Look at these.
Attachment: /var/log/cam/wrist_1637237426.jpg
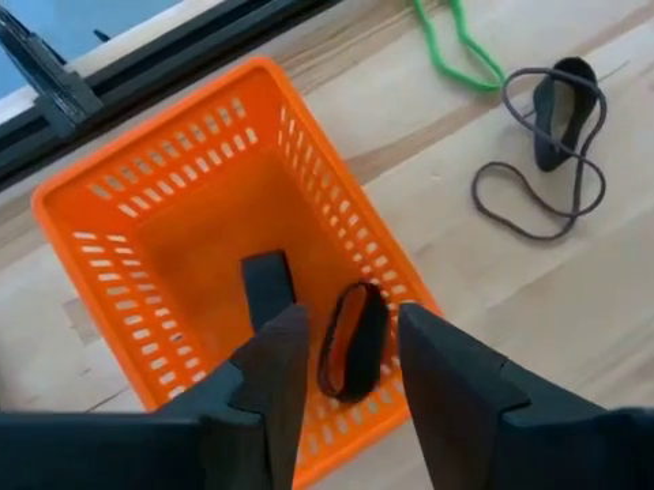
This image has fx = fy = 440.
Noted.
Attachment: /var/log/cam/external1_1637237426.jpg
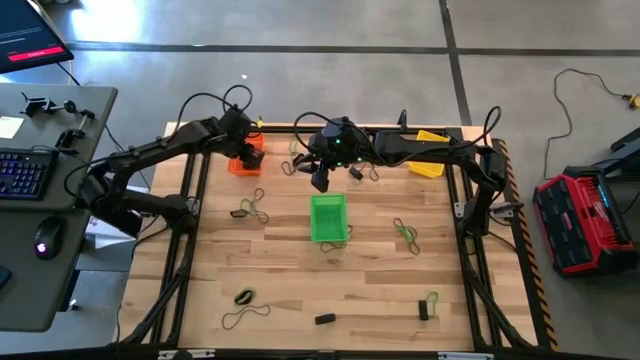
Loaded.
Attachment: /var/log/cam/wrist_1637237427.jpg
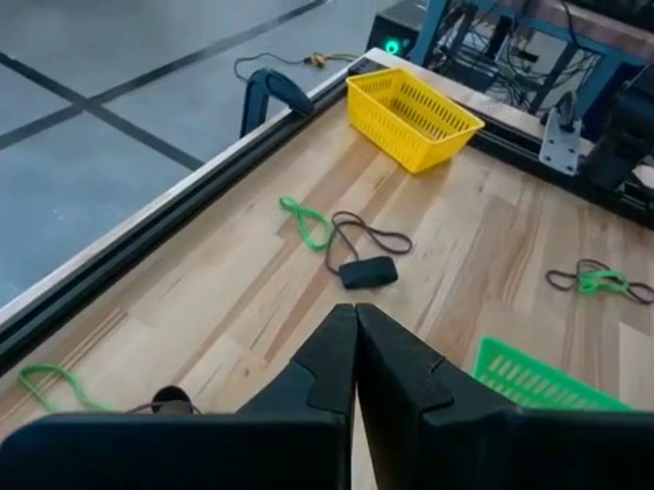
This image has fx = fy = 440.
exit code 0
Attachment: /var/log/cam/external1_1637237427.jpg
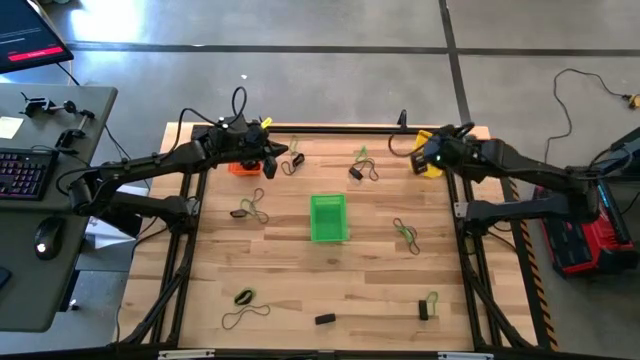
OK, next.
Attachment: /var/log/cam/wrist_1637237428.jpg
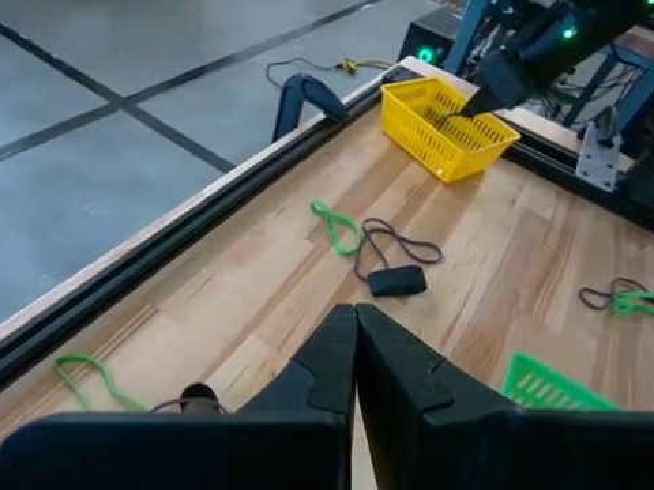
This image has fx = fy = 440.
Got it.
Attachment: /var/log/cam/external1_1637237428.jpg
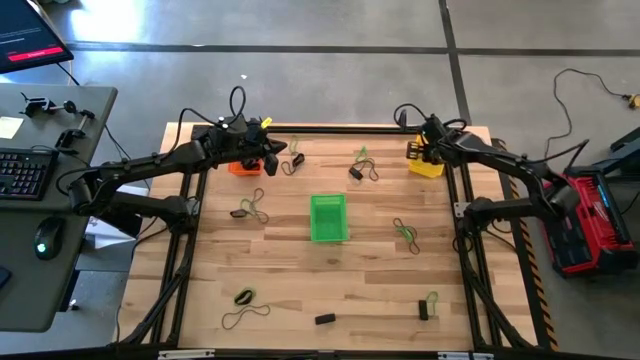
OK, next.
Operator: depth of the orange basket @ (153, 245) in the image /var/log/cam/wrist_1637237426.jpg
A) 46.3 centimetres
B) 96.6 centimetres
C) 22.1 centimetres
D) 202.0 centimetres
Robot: C) 22.1 centimetres
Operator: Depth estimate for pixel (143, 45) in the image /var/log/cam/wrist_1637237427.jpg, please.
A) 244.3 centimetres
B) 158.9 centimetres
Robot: A) 244.3 centimetres
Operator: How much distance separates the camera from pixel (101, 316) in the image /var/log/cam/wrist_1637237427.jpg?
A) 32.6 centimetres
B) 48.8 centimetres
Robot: A) 32.6 centimetres
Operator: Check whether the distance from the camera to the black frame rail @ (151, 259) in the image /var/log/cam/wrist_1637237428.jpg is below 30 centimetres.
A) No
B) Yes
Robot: A) No
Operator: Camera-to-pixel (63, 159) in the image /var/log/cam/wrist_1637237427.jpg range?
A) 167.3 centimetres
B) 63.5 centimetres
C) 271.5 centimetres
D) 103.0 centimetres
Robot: A) 167.3 centimetres
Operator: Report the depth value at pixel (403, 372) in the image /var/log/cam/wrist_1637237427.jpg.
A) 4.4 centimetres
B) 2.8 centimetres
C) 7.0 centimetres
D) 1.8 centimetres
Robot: C) 7.0 centimetres
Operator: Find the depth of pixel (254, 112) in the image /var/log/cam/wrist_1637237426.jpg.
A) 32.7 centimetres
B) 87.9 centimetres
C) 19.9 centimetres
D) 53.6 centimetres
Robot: C) 19.9 centimetres
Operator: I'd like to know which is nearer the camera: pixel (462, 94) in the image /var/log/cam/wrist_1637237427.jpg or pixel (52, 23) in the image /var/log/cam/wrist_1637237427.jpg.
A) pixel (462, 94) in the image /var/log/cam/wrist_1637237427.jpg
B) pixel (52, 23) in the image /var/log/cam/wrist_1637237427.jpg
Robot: A) pixel (462, 94) in the image /var/log/cam/wrist_1637237427.jpg
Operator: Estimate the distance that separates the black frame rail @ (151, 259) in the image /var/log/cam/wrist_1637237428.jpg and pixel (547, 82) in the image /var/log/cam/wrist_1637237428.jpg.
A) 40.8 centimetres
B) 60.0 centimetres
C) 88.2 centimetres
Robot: A) 40.8 centimetres
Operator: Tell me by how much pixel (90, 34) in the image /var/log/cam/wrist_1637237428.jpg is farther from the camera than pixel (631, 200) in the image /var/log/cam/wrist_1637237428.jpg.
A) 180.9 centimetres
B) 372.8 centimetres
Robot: A) 180.9 centimetres
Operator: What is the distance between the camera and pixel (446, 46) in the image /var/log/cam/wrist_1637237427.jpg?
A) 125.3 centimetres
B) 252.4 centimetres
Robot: B) 252.4 centimetres
